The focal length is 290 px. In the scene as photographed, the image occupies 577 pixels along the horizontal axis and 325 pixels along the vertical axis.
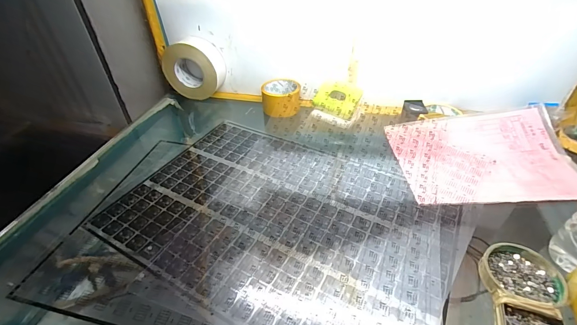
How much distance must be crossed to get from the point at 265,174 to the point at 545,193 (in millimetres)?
468

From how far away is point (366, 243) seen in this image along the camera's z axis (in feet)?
1.350

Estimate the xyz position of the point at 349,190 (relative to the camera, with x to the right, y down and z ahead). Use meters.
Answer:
(0.103, 0.047, 0.495)

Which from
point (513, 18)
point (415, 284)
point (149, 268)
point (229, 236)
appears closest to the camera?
point (415, 284)

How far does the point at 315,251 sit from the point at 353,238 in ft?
0.194

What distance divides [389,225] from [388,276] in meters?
0.094

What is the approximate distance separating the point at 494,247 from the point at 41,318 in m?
0.749

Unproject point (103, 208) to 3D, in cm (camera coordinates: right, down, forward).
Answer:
(-30.7, 7.6, 48.2)

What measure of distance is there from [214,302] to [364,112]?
0.459 m

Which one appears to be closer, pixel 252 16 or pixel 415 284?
pixel 415 284

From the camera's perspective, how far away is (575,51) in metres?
0.567

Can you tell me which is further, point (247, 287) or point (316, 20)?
point (316, 20)

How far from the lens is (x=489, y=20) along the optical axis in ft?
2.002

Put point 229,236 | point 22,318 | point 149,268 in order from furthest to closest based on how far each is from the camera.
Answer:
point 22,318
point 229,236
point 149,268

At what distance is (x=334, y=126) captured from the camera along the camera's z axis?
2.004 ft

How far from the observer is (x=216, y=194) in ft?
1.626

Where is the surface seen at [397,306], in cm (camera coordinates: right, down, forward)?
(11.7, 15.5, 31.3)

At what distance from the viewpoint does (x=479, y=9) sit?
626 mm

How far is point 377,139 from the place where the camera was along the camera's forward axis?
1.922 ft

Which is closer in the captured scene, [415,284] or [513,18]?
[415,284]

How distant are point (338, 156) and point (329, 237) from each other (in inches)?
7.46

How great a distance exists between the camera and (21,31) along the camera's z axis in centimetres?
94.0

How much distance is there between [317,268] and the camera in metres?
0.379
